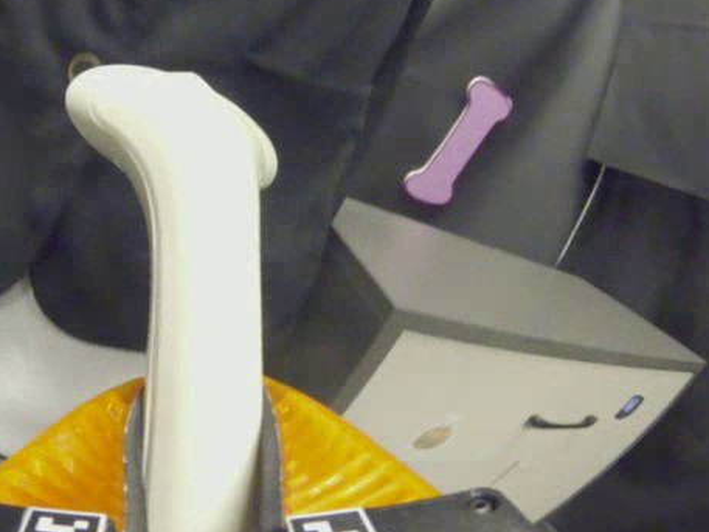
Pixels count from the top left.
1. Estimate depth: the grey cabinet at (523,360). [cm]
In camera coordinates, the grey cabinet at (523,360) has a depth of 37.9cm.
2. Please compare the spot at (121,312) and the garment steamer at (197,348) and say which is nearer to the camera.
Between the spot at (121,312) and the garment steamer at (197,348), the one more in the foreground is the garment steamer at (197,348).
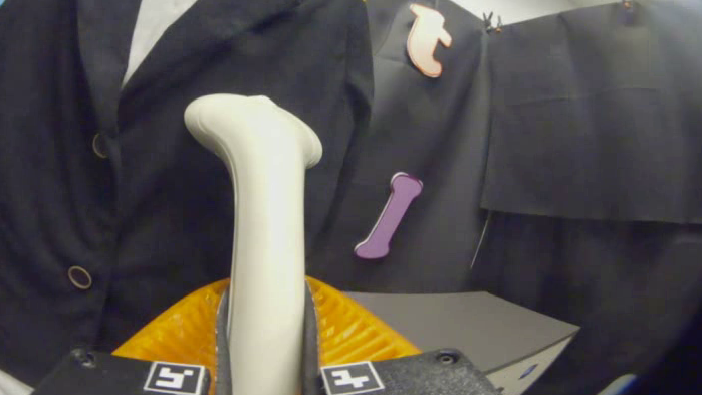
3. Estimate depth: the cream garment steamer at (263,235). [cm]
In camera coordinates, the cream garment steamer at (263,235) has a depth of 12.8cm.
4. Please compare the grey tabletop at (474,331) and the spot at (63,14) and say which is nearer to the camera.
Between the grey tabletop at (474,331) and the spot at (63,14), the one more in the foreground is the spot at (63,14).
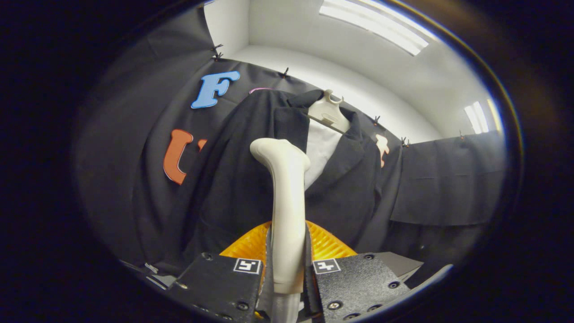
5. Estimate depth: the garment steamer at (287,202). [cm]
In camera coordinates, the garment steamer at (287,202) has a depth of 12.8cm.
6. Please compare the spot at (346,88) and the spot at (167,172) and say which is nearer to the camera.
Between the spot at (346,88) and the spot at (167,172), the one more in the foreground is the spot at (167,172).
